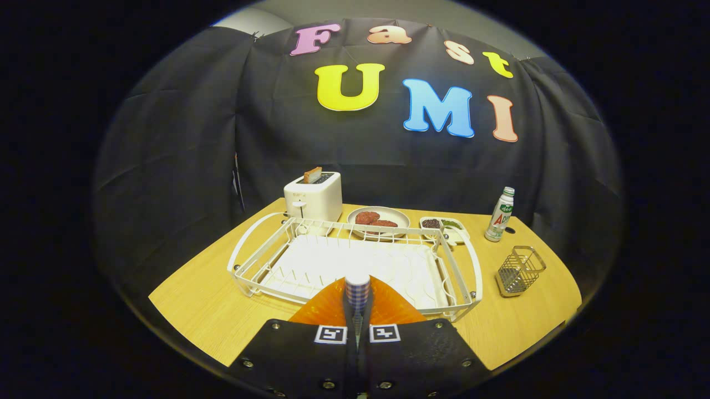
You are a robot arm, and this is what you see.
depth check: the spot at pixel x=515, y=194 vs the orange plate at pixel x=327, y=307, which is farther The spot at pixel x=515, y=194 is the farther one.
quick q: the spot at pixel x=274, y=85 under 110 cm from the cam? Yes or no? yes
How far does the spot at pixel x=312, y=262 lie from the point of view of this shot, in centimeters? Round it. 42 cm or so.
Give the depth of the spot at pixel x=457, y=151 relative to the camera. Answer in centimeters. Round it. Approximately 75 cm.
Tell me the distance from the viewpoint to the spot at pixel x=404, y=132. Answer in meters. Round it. 0.74 m, roughly.
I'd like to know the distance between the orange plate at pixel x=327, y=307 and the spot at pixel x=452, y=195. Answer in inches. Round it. Best guess: 36 in.
